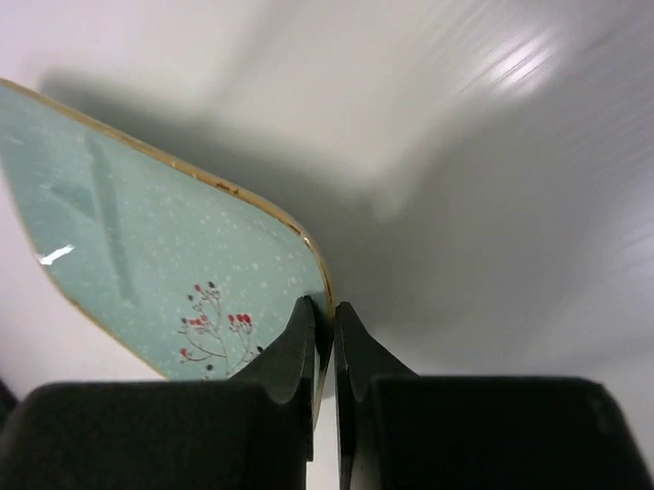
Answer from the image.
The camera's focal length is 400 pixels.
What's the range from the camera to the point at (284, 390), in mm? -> Close to 71 millimetres.
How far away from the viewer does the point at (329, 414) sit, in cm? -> Estimated at 21.3 centimetres.
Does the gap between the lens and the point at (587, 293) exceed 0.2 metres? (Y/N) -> N
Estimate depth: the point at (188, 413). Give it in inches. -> Estimated at 1.3 inches.
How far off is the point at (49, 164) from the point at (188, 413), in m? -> About 0.211 metres.
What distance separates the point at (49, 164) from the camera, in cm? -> Approximately 19.2 centimetres.
